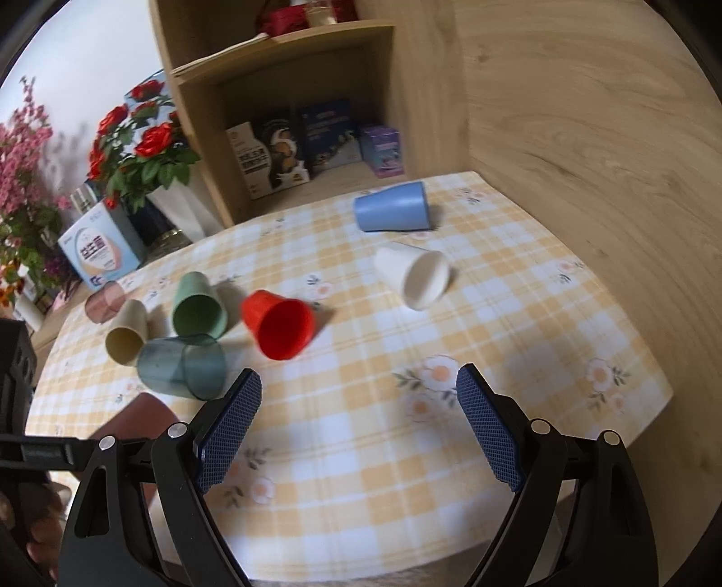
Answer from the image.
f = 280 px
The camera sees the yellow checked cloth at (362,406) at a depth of 23.3 cm.
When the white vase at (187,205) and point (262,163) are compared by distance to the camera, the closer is the white vase at (187,205).
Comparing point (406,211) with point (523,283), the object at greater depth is point (406,211).
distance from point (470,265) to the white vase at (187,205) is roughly 55.5 cm
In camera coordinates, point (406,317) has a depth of 29.4 cm.
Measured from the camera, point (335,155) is 73.5 cm away.
